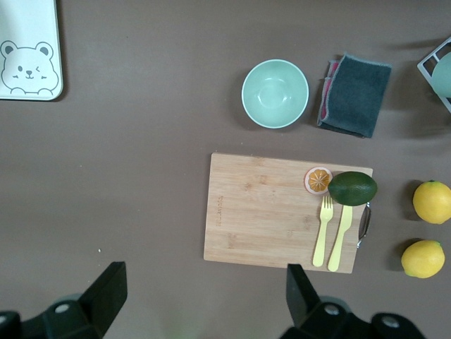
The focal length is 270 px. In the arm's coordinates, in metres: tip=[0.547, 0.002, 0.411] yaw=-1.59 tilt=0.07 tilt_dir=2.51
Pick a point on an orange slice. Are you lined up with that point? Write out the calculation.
Orange slice: at (317, 180)
Spot straight below the gripper: (228, 166)
Offset right in the image ≈ 0.181 m
Offset up in the image ≈ -0.029 m
Image right, in the arm's axes = (cos(yaw), sin(yaw)) = (cos(-1.59), sin(-1.59)) = (-0.019, -1.000)
Image up, in the arm's axes = (-sin(yaw), cos(yaw)) = (1.000, -0.019)
Move = offset right × image right + offset up × image up = 0.181 × (-0.019, -1.000) + (-0.029) × (1.000, -0.019) = (-0.032, -0.180) m
Target = tip + move = (0.547, 0.002) + (-0.032, -0.180) = (0.515, -0.178) m
Distance to move = √((-0.032)² + (-0.180)²) = 0.183 m
Lined up (within 0.02 m)? 0.183 ≥ 0.02, so no
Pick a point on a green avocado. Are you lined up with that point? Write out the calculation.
Green avocado: at (351, 188)
Spot straight below the gripper: (228, 166)
Offset right in the image ≈ 0.227 m
Offset up in the image ≈ -0.034 m
Image right, in the arm's axes = (cos(yaw), sin(yaw)) = (cos(-1.59), sin(-1.59)) = (-0.019, -1.000)
Image up, in the arm's axes = (-sin(yaw), cos(yaw)) = (1.000, -0.019)
Move = offset right × image right + offset up × image up = 0.227 × (-0.019, -1.000) + (-0.034) × (1.000, -0.019) = (-0.038, -0.226) m
Target = tip + move = (0.547, 0.002) + (-0.038, -0.226) = (0.509, -0.224) m
Distance to move = √((-0.038)² + (-0.226)²) = 0.229 m
Lined up (within 0.02 m)? 0.229 ≥ 0.02, so no
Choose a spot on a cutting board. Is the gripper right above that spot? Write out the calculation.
Cutting board: at (263, 215)
Spot straight below the gripper: (228, 166)
Offset right in the image ≈ 0.074 m
Offset up in the image ≈ -0.104 m
Image right, in the arm's axes = (cos(yaw), sin(yaw)) = (cos(-1.59), sin(-1.59)) = (-0.019, -1.000)
Image up, in the arm's axes = (-sin(yaw), cos(yaw)) = (1.000, -0.019)
Move = offset right × image right + offset up × image up = 0.074 × (-0.019, -1.000) + (-0.104) × (1.000, -0.019) = (-0.105, -0.072) m
Target = tip + move = (0.547, 0.002) + (-0.105, -0.072) = (0.442, -0.070) m
Distance to move = √((-0.105)² + (-0.072)²) = 0.127 m
Lined up (within 0.02 m)? 0.127 ≥ 0.02, so no
